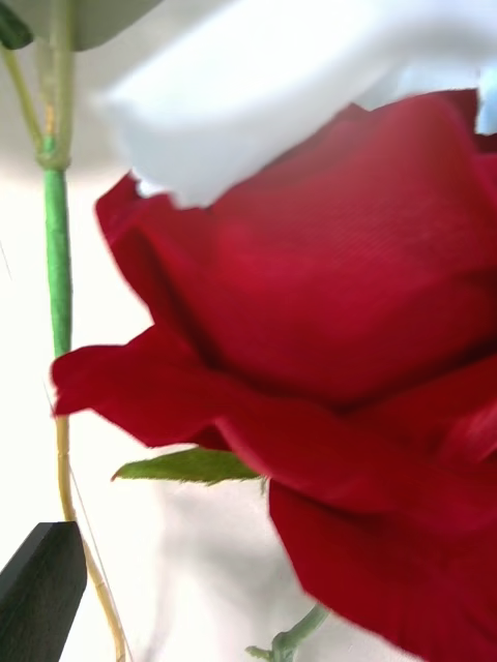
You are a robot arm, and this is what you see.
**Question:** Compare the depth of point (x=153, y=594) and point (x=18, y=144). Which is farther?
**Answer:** My answer is point (x=153, y=594).

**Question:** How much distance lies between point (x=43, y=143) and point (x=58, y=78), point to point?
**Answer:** About 1.7 centimetres, straight-line.

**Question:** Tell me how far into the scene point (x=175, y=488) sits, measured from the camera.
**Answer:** 12.8 centimetres from the camera.

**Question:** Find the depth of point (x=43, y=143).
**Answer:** Maybe 11.2 centimetres.

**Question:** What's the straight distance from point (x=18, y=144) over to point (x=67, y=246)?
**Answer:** Roughly 3.1 centimetres in a straight line.

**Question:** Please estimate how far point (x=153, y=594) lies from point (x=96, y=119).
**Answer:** roughly 15.2 centimetres

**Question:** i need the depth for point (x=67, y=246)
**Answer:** It's 11.8 centimetres away.

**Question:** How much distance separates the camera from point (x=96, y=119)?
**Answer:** I'd estimate 10.8 centimetres.

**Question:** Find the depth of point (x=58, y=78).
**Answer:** Looks like 10.7 centimetres.

